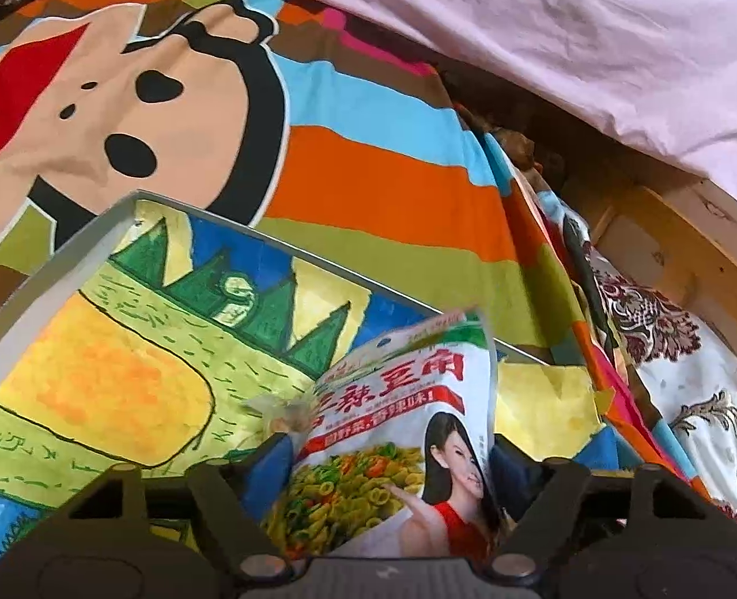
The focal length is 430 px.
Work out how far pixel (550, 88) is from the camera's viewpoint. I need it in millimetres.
approximately 422 mm
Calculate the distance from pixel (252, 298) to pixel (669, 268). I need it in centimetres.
approximately 48.8 cm
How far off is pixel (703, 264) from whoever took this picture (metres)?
approximately 0.391 m
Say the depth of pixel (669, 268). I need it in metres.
approximately 0.441 m
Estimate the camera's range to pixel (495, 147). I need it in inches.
approximately 16.6 in
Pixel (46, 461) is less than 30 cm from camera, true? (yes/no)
yes
